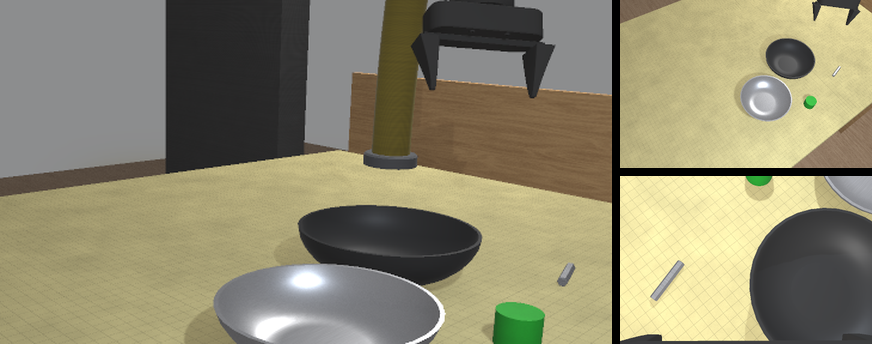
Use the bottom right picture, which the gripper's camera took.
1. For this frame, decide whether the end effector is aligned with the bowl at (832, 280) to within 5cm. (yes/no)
no
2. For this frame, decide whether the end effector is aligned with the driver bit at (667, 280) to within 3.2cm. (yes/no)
no
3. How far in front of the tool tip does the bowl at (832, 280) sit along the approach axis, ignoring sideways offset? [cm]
That'd be 17.1cm.
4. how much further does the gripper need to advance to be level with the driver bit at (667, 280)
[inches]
6.3in or so.
